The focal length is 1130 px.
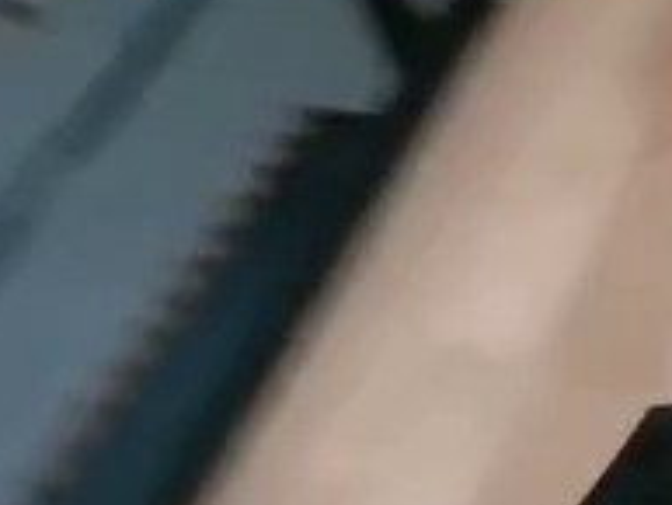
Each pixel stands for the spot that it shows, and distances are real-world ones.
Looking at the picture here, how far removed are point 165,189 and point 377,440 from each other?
5.416ft

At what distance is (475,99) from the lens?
529 mm

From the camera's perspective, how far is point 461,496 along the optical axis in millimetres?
402

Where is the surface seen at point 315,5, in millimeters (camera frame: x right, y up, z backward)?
(-30, 475, -2237)

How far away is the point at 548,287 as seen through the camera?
1.457 ft

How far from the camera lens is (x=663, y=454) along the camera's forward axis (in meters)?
0.088

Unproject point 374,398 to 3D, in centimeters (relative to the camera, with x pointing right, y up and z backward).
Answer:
(1.6, -5.7, -44.4)

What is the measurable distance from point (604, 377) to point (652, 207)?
8.2cm

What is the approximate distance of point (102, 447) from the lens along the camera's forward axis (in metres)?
0.471

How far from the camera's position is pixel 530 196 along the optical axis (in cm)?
47.8

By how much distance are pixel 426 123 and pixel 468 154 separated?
0.031m

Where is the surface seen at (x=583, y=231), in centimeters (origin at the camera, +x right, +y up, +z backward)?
(10.1, 0.8, -45.5)

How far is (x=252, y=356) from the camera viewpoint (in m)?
0.466

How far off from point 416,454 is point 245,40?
189.5 centimetres

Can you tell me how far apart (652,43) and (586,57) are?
0.104 ft

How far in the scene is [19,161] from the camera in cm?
224.6

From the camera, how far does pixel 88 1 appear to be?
2.526 meters
